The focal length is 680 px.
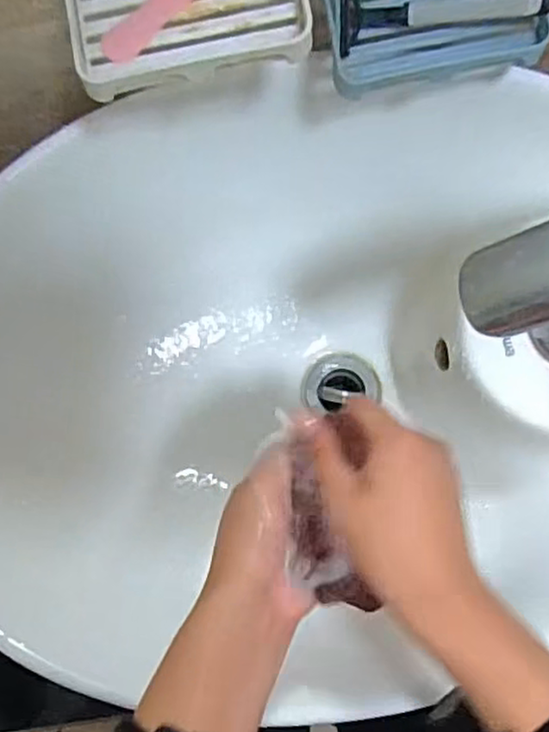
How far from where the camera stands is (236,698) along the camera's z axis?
0.988 ft

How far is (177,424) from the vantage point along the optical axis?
0.549 m

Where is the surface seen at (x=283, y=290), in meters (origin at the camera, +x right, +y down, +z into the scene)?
(0.006, -0.060, 0.560)

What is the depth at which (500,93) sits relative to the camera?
0.488 m

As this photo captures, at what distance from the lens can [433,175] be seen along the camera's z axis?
52.4 centimetres

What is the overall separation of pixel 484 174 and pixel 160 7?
0.254m

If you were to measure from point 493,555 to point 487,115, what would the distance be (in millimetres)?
302

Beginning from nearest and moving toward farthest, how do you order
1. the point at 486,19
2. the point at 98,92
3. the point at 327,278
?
the point at 98,92 < the point at 486,19 < the point at 327,278

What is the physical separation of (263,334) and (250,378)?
3.7 centimetres

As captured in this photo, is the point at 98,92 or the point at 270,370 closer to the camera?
the point at 98,92

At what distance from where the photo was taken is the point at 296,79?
494 mm

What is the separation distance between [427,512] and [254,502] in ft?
0.279

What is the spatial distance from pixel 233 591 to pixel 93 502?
0.692 feet

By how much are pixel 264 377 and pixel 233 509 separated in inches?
9.09

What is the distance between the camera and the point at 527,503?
1.513 feet

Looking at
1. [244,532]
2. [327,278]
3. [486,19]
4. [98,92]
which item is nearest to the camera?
[244,532]

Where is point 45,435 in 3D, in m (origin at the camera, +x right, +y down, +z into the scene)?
(-0.166, 0.051, 0.485)

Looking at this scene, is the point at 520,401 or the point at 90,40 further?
the point at 520,401

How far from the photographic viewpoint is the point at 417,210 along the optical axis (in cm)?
53.7

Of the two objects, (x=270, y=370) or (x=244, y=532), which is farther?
(x=270, y=370)

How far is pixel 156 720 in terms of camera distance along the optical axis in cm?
29.0

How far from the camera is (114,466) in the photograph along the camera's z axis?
1.693 feet

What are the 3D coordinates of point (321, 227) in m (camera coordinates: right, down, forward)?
(0.036, -0.107, 0.546)
